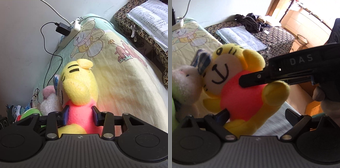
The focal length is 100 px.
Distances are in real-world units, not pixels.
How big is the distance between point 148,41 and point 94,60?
8.74 inches

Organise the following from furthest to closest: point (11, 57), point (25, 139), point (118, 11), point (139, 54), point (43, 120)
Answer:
point (11, 57) > point (118, 11) > point (139, 54) > point (43, 120) > point (25, 139)

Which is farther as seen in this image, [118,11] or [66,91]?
[118,11]

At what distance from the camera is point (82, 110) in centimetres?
11.9

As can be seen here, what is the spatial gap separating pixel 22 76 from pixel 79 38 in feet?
1.958

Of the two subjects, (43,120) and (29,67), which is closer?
(43,120)

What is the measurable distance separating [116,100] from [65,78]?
0.101 m

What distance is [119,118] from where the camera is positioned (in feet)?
0.281

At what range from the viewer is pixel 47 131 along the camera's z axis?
0.192 ft

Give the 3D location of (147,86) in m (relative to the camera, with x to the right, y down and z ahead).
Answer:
(0.105, 0.004, 0.136)

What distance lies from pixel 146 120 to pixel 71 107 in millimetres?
113

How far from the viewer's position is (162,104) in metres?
0.113

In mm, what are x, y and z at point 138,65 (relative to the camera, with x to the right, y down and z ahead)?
(106, -35, 165)

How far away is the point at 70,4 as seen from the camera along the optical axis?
372 millimetres

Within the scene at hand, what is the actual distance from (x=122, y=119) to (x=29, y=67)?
736 millimetres

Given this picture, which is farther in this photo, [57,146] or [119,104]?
[119,104]

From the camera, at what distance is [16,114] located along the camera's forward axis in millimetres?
813

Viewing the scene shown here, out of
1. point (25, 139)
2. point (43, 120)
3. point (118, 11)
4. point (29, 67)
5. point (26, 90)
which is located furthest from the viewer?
point (26, 90)

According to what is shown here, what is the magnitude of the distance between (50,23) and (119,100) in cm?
52.0

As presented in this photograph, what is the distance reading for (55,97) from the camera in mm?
216

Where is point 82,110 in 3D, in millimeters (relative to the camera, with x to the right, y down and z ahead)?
(-2, 33, 118)

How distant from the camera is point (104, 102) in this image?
192 millimetres

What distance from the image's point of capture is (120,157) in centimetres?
3.8
